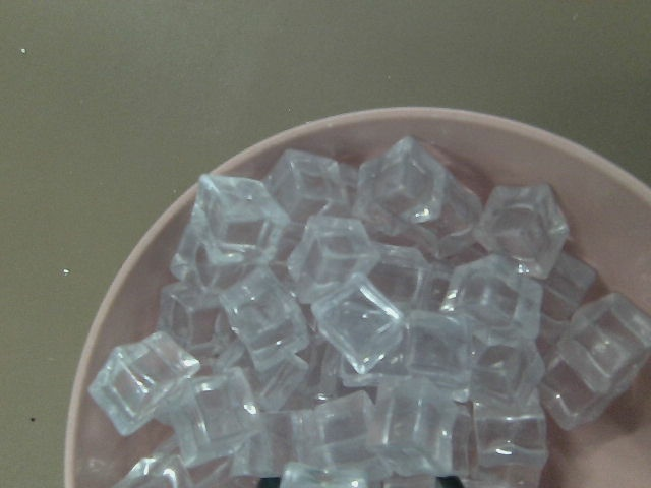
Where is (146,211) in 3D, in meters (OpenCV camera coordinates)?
(-0.099, -0.019, 0.261)

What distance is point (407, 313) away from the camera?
0.152m

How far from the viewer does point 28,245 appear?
10.71 inches

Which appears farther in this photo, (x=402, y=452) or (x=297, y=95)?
(x=297, y=95)

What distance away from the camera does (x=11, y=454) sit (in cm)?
25.1

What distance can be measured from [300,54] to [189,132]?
0.246 feet

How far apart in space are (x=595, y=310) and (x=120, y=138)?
25.2 centimetres

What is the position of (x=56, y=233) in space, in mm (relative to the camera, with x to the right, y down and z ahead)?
(-154, -8, 270)

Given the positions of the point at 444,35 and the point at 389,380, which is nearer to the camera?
the point at 389,380

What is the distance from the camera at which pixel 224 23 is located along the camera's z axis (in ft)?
0.891

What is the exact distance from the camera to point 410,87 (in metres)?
0.243

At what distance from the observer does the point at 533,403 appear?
157 millimetres

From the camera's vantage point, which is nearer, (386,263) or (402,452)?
(402,452)

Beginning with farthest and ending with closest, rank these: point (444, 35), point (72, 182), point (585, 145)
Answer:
point (72, 182)
point (444, 35)
point (585, 145)

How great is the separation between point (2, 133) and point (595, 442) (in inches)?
13.74

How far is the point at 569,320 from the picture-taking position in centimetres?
15.8

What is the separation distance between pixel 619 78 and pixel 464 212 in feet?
0.432

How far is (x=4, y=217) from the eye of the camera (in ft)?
0.914

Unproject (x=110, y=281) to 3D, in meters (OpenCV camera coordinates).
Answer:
(-0.118, 0.019, 0.258)

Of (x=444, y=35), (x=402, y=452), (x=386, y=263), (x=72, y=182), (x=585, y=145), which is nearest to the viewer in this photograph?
(x=402, y=452)

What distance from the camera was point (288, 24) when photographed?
26.3cm

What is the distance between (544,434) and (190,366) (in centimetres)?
11.9
